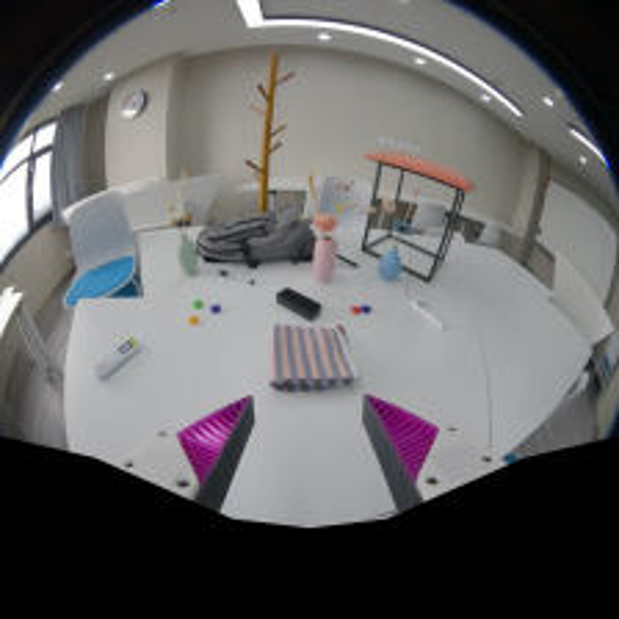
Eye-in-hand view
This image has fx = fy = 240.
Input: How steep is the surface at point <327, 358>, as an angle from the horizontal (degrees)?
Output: approximately 7°
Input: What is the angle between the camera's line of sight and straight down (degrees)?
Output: approximately 51°
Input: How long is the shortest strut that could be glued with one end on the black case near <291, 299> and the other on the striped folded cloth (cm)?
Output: approximately 5 centimetres
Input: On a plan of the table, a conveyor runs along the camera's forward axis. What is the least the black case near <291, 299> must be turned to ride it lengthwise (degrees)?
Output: approximately 60°
